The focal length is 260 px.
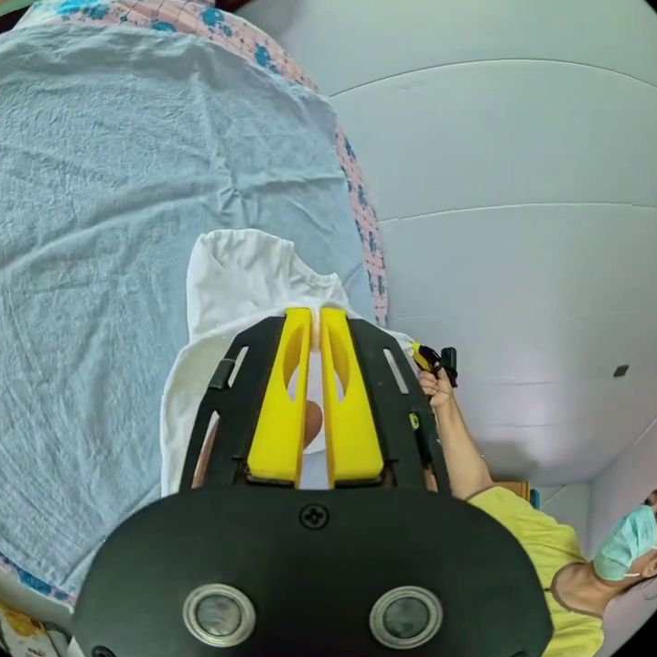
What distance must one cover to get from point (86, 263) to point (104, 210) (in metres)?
0.073

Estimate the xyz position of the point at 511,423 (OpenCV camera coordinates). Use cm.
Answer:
(168.6, 88.3, 195.4)

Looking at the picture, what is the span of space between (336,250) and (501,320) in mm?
1203

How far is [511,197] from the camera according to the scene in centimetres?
93.4

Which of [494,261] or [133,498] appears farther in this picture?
[494,261]

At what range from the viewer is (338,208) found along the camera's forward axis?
83.6 centimetres

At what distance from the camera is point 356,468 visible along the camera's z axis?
0.064 meters

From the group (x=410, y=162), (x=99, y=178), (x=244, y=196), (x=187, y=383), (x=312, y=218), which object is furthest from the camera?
(x=410, y=162)

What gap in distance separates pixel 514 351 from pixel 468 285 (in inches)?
24.89

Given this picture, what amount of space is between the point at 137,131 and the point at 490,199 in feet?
4.348

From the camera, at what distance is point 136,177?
253mm

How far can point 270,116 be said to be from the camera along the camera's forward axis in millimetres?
500

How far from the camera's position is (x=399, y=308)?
1.631 m

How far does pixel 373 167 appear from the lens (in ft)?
3.607

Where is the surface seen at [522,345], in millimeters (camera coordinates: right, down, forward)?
(1281, 124, 1424)

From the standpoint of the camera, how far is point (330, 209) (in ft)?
2.578

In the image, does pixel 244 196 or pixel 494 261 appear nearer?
pixel 244 196

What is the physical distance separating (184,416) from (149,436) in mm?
60

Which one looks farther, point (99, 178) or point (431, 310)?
point (431, 310)

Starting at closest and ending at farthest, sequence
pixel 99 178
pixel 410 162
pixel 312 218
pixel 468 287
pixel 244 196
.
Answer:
pixel 99 178, pixel 244 196, pixel 312 218, pixel 410 162, pixel 468 287

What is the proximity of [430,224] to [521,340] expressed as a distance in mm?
975

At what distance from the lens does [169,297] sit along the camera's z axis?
0.320 metres

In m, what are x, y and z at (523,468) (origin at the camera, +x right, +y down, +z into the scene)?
(2.397, 1.718, 2.360)
